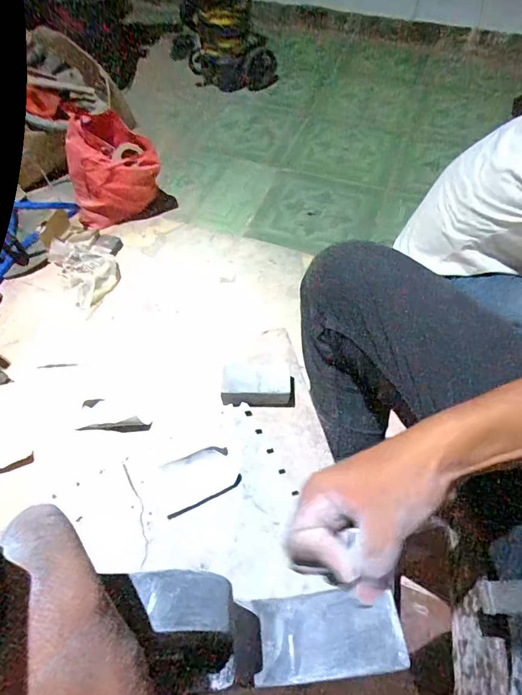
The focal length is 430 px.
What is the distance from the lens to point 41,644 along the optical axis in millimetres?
138

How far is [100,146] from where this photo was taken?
124.2 cm

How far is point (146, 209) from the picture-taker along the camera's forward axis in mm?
1356

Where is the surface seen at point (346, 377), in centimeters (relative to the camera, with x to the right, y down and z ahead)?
(10.4, 3.7, 53.1)

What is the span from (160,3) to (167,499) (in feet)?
6.59

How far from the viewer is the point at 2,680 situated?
0.13 m

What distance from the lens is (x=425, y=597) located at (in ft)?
2.73

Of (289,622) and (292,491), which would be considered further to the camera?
(292,491)

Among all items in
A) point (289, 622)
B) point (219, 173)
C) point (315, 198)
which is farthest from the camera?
point (219, 173)

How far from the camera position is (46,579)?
145mm

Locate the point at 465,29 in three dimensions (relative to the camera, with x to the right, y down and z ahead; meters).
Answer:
(0.777, -1.207, 1.647)

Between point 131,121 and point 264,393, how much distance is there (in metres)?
1.40

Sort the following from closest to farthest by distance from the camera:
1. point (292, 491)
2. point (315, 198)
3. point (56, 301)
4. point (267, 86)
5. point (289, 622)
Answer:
1. point (289, 622)
2. point (292, 491)
3. point (56, 301)
4. point (315, 198)
5. point (267, 86)

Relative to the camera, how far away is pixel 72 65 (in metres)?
1.45

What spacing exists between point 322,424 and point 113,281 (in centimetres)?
87.8

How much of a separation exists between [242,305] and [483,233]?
65.4cm

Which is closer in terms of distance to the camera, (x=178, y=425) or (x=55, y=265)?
(x=178, y=425)

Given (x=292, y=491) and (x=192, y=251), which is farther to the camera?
(x=192, y=251)

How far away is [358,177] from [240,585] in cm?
133.4

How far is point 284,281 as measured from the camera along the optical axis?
1272 millimetres

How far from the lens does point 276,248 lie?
1.27 meters

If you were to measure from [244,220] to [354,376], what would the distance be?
962mm

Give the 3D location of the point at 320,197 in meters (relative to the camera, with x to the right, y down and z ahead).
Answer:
(0.191, -0.484, 1.395)
